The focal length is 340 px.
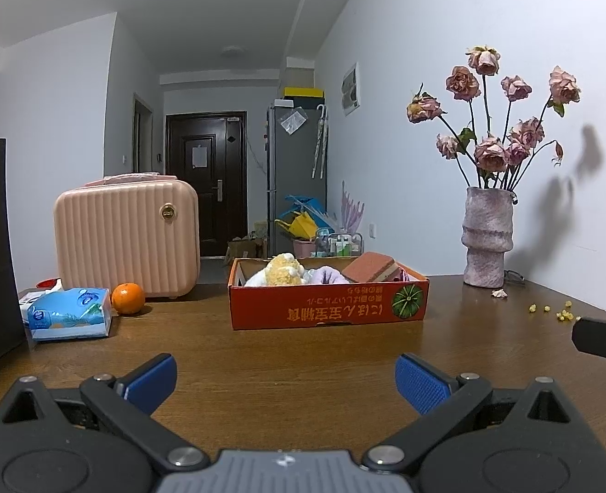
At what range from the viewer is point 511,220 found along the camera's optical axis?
74.2 centimetres

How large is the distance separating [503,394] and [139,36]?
4.073m

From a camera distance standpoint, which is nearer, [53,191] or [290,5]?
[53,191]

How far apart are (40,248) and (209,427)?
317.1cm

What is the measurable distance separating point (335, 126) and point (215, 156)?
2467 millimetres

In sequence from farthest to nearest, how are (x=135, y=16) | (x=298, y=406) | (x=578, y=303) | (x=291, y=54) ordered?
(x=291, y=54) → (x=135, y=16) → (x=578, y=303) → (x=298, y=406)

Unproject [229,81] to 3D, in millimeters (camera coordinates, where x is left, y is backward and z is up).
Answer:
(1020, -4482, 2399)

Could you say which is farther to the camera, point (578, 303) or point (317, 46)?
point (317, 46)

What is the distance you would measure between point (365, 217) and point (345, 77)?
1201 mm

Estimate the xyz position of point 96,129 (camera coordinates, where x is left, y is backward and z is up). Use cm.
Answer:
(174.2, -244.3, 103.5)

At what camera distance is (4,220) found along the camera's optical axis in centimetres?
38.2

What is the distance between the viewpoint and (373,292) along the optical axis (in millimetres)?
545

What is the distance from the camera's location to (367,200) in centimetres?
228.2

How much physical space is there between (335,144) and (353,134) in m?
0.517

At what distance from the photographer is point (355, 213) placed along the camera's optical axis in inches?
99.73

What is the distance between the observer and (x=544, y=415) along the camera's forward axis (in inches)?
2.91

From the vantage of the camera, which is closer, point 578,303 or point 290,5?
point 578,303

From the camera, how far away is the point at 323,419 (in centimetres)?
30.8

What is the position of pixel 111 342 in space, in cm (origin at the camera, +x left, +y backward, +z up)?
(29.4, -45.4, -14.3)

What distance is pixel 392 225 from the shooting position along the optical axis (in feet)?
6.221

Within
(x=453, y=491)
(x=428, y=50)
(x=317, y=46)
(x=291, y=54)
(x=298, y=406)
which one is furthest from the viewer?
(x=291, y=54)

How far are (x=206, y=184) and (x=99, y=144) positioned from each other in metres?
2.415

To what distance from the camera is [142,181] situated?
0.641 meters
